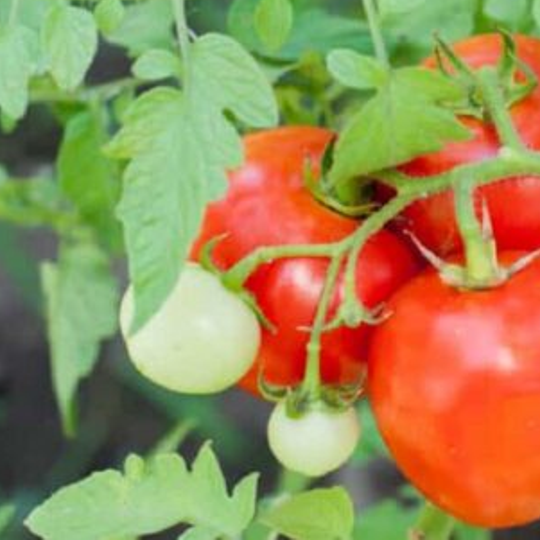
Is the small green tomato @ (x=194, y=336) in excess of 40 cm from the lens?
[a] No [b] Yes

[b] Yes

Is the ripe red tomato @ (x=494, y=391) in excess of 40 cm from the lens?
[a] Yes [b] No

[a] Yes

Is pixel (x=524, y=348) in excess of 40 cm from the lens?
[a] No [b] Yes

[b] Yes

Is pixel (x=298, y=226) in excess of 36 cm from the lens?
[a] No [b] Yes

[b] Yes

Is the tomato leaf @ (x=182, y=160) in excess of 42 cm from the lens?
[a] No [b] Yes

[b] Yes

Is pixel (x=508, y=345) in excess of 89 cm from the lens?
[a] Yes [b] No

[b] No

